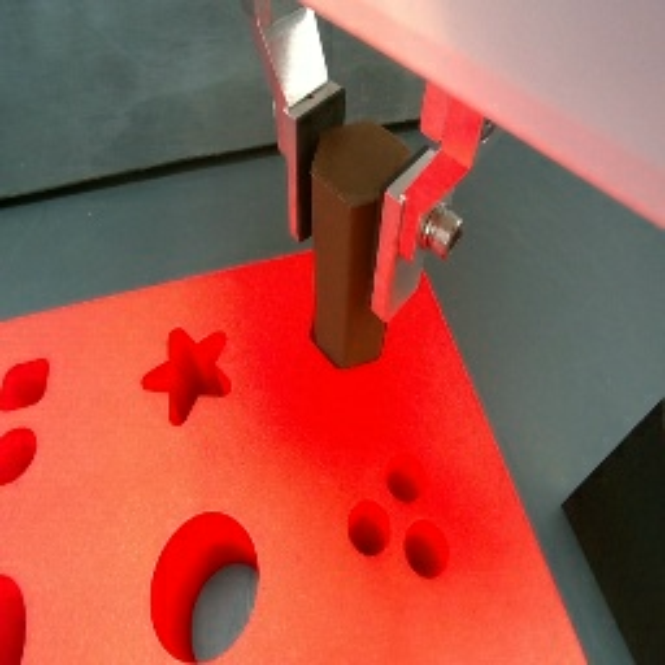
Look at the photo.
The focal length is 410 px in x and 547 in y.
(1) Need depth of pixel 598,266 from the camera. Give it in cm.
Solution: 28 cm
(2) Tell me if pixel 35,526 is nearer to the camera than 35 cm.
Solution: yes
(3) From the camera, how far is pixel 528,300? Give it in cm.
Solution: 26 cm
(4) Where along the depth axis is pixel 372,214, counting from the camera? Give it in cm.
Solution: 12 cm
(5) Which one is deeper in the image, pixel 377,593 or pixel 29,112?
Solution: pixel 29,112
